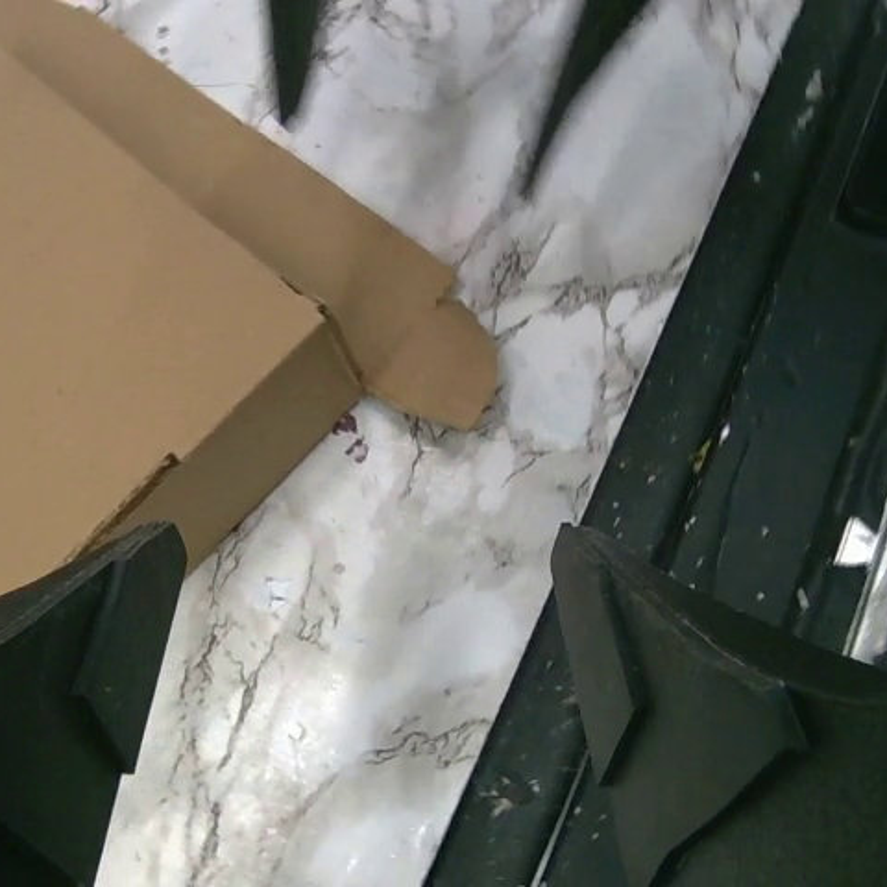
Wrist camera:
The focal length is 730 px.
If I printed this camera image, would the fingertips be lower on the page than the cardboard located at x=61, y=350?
Yes.
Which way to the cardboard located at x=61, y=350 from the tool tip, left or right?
Left.
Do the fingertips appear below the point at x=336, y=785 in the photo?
No.
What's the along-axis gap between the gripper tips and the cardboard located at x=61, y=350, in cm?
9.0 centimetres.
